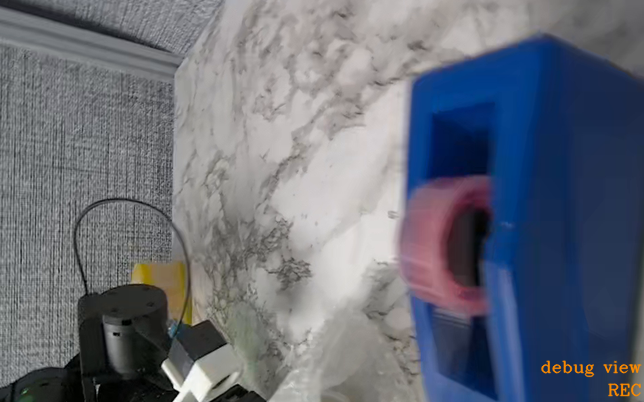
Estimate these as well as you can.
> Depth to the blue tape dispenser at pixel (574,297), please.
Approximately 129 mm.
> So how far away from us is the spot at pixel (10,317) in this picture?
Approximately 758 mm.
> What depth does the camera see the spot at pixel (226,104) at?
Approximately 579 mm.
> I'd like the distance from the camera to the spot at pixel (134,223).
Approximately 856 mm.
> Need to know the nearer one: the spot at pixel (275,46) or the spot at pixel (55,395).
The spot at pixel (55,395).
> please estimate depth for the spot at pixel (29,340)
Approximately 763 mm.
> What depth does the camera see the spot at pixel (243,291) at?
Approximately 497 mm.
